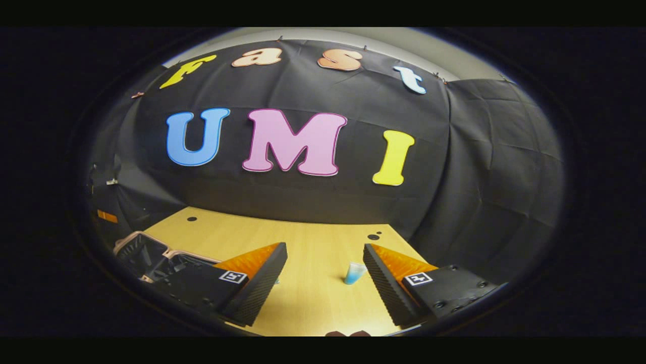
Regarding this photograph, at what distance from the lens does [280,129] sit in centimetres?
49.8

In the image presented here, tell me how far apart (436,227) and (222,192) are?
3.919 ft

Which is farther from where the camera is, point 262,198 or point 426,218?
point 426,218

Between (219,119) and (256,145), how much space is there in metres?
0.234

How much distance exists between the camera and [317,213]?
2.270 ft

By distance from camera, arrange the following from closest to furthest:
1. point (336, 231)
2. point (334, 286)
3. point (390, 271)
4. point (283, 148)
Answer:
point (390, 271) → point (334, 286) → point (283, 148) → point (336, 231)

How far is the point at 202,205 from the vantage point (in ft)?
1.944

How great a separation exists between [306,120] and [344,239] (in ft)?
1.863

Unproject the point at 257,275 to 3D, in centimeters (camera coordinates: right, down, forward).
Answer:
(-4.4, 6.2, 8.1)

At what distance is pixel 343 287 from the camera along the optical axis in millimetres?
363

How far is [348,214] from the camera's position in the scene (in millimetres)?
718

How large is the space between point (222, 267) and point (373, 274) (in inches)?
4.78

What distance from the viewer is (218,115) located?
1.336ft

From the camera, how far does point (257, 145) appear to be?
0.511 meters

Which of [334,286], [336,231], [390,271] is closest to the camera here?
[390,271]

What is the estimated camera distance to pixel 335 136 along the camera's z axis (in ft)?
1.769

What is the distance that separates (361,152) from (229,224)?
2.249 feet

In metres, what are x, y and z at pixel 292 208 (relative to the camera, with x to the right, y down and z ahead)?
(-0.136, 0.071, 0.664)

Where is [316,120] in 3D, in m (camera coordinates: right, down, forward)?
(-0.025, -0.308, 0.503)

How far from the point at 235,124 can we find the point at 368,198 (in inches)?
27.00

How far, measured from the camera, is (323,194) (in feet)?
2.135

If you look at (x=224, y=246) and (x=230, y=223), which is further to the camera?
(x=230, y=223)
